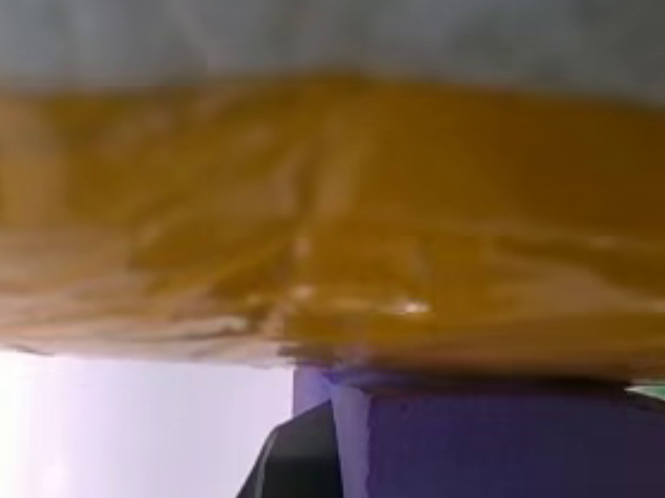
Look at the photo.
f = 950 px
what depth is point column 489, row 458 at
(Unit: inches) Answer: It's about 2.5in away.
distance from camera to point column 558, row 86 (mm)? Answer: It's roughly 50mm from the lens.
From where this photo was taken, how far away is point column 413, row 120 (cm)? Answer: Around 5.2cm.
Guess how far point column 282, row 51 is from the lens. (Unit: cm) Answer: 5.1cm from the camera.
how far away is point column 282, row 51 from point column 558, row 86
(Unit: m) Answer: My estimate is 0.015m.
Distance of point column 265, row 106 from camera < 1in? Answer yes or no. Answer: No
